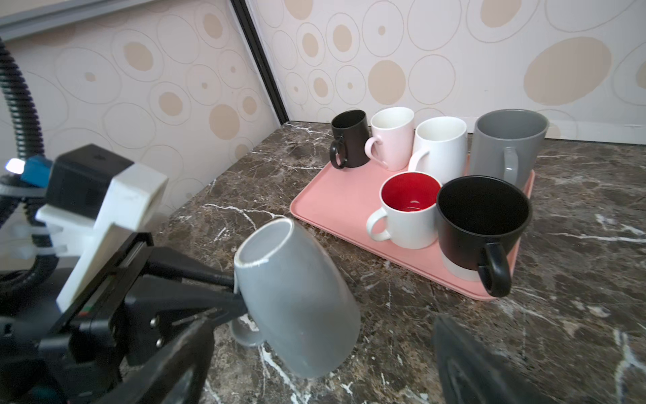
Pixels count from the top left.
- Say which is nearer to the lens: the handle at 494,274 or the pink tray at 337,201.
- The handle
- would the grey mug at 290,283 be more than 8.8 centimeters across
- Yes
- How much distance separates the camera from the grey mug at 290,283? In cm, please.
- 15.5 centimeters
